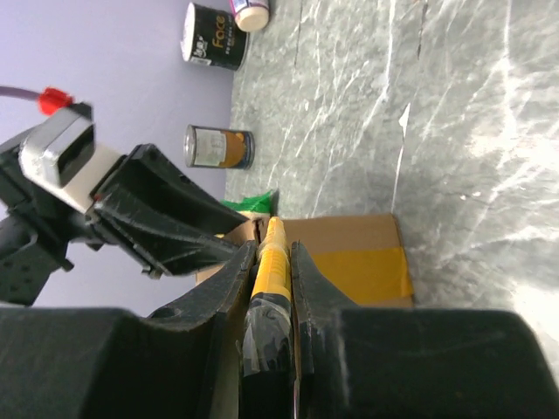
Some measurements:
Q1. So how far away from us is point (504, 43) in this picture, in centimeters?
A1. about 22.6cm

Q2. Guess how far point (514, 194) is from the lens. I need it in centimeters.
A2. about 22.1cm

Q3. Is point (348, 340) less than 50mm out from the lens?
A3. yep

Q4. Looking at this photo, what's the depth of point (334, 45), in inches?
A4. about 15.6in

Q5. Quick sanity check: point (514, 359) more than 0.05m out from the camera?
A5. nope

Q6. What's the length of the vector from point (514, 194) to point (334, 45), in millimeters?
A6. about 267mm

